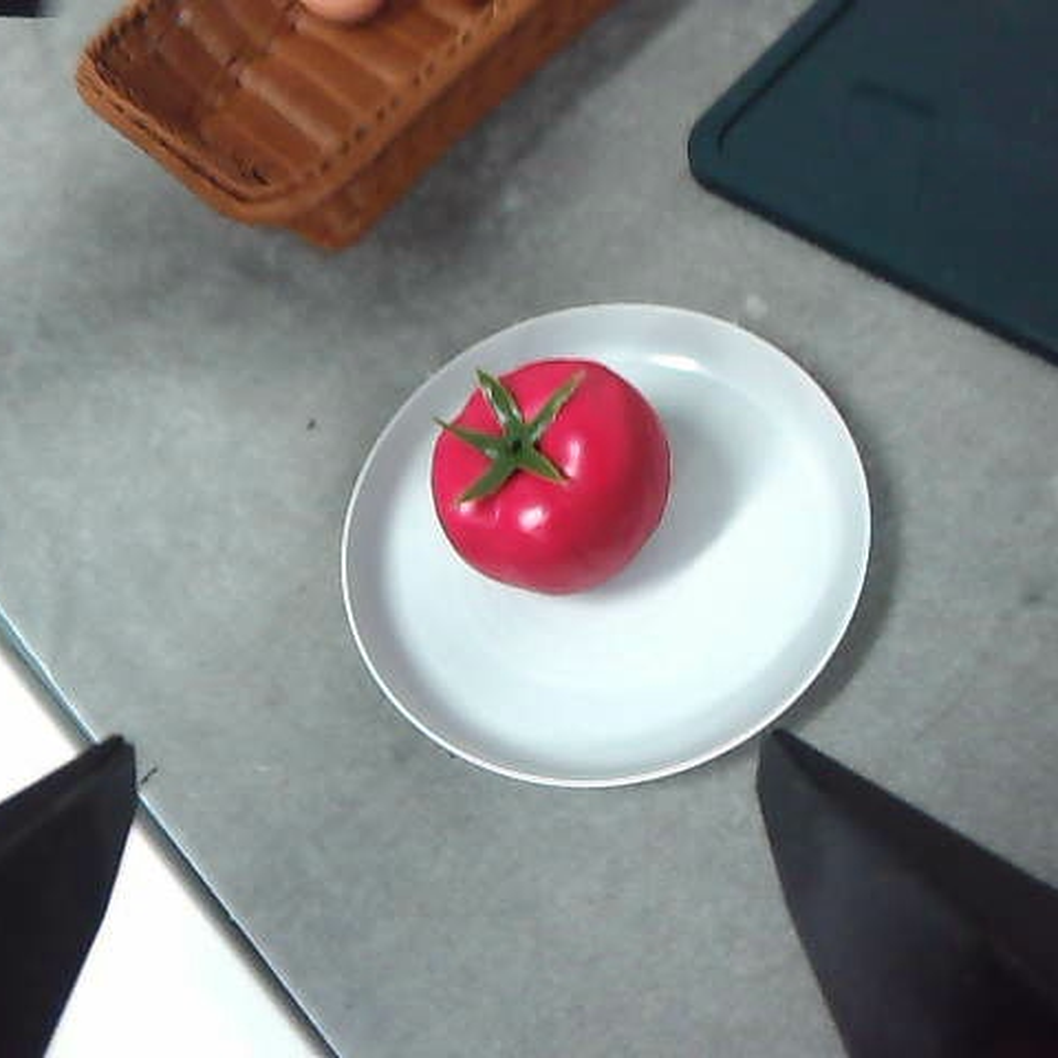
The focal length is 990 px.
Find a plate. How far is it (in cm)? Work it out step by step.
Location: (695, 640)
Endpoints: (342, 546), (869, 546)
Size in the image = 869 - 342 = 527 px
Real size ≈ 18.5 cm
Depth = focal length * real size / size in the image = 990 * 18.5 / 527 = 34.8 cm
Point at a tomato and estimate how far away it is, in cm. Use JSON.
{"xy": [552, 472], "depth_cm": 30.8}
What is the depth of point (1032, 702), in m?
0.300
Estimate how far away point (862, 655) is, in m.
0.321
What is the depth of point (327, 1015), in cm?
32.7
